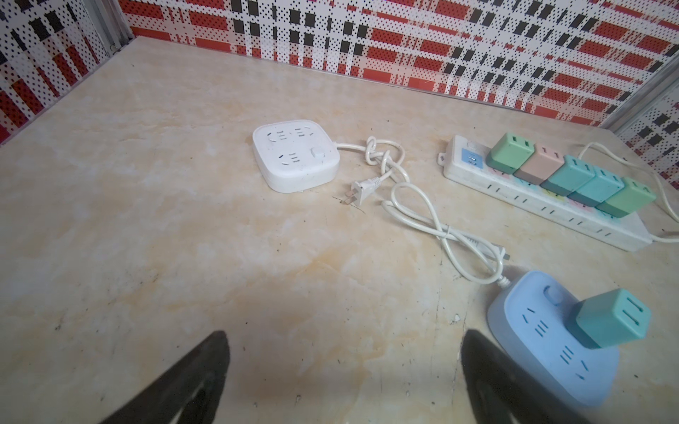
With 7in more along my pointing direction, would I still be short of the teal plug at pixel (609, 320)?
No.

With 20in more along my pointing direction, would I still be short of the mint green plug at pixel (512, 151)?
No.

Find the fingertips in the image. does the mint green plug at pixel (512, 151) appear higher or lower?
Higher.

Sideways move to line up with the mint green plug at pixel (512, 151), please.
Right 0.24m.

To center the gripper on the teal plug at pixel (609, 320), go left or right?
Right.

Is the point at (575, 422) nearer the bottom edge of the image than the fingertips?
Yes.

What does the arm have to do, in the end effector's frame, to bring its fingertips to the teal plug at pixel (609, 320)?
Right 0.22m; down 0.08m; forward 0.08m.

